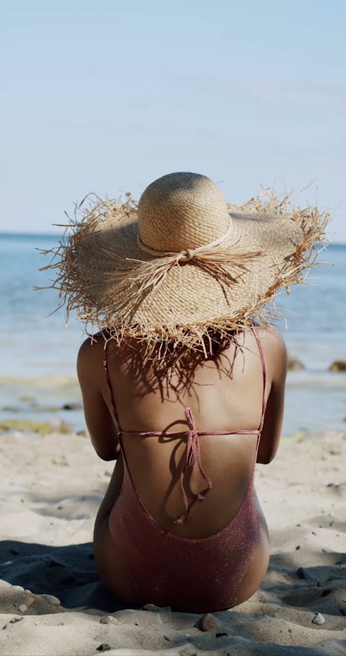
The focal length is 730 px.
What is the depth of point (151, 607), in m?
2.498
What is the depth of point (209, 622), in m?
2.334
